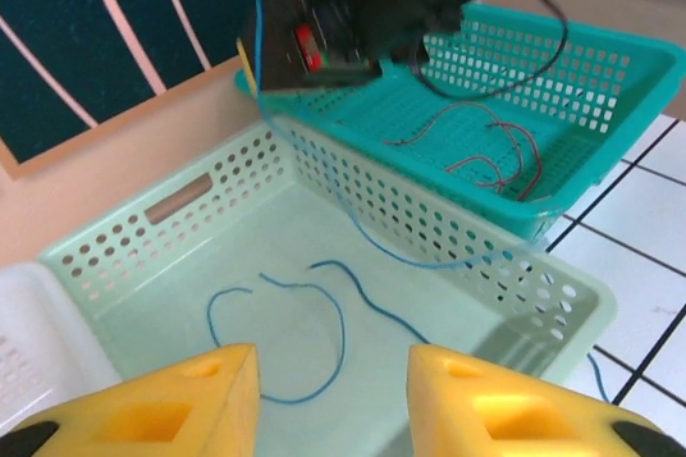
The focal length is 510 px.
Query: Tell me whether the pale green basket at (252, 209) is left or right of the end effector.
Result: left
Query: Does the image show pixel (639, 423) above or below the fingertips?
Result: below
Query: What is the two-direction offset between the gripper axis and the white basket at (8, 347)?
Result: left: 23.4 centimeters and down: 19.8 centimeters
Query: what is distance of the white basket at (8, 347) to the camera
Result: 36.6 centimeters
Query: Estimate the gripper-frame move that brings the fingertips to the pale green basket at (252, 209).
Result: left: 7.7 centimeters, down: 17.8 centimeters and forward: 37.7 centimeters
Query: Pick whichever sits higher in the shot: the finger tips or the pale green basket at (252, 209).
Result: the pale green basket at (252, 209)
